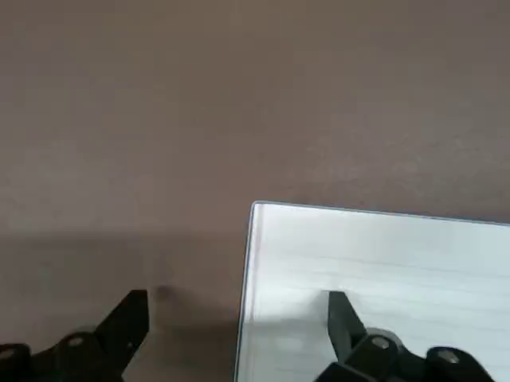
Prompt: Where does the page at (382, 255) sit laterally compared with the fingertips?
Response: I'd say 6.9 centimeters right.

